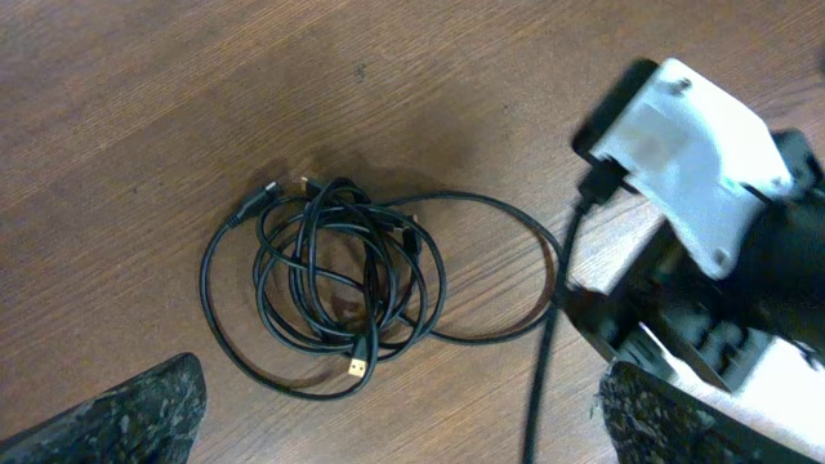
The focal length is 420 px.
Operator: Distance, please: fingertips to the small plug at [264, 195].
Robot: 277 mm
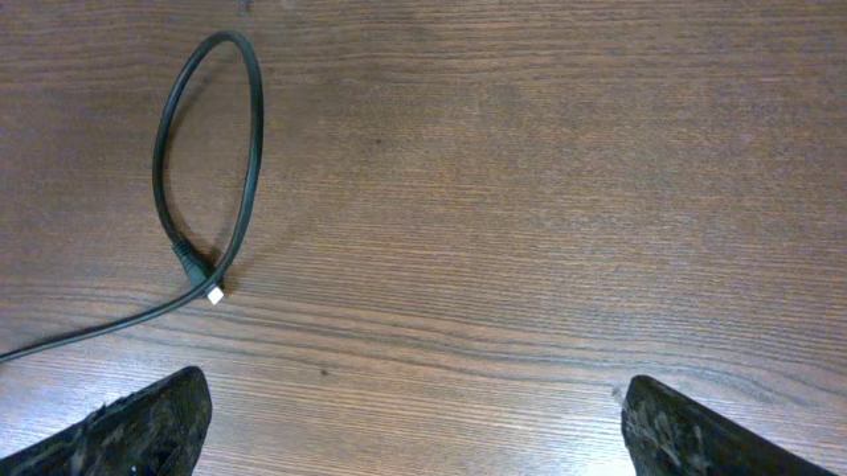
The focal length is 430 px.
Operator: Distance, please: fingertips to the small plug at [199, 269].
Robot: 219 mm
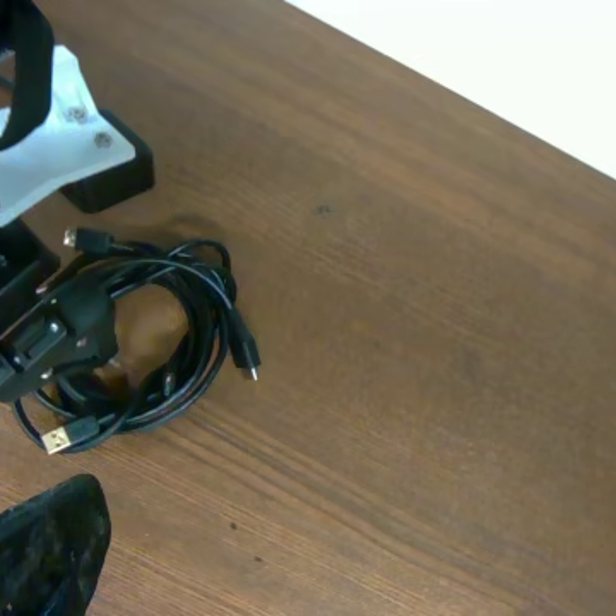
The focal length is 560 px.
Operator: Distance, please: fingertips to the small plug at [79, 430].
Robot: 299 mm
